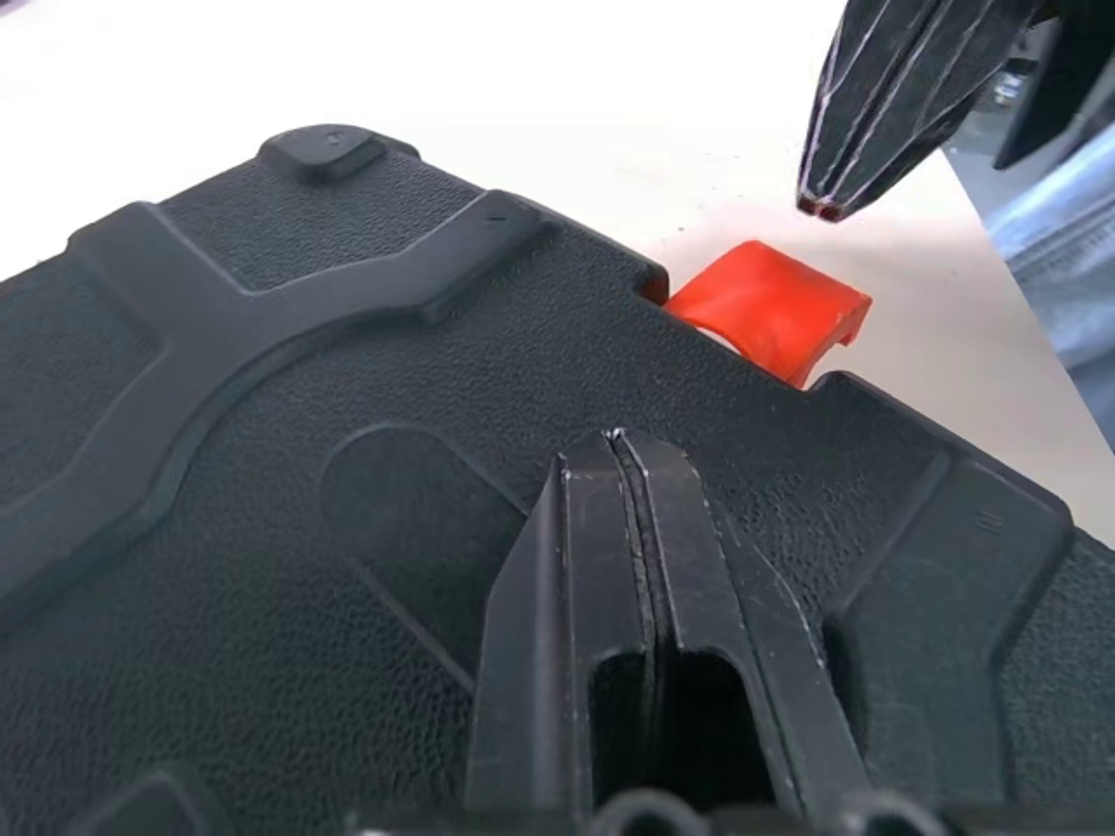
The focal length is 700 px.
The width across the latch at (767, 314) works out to 1.1 inches.
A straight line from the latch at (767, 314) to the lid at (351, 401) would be 2.9 inches long.
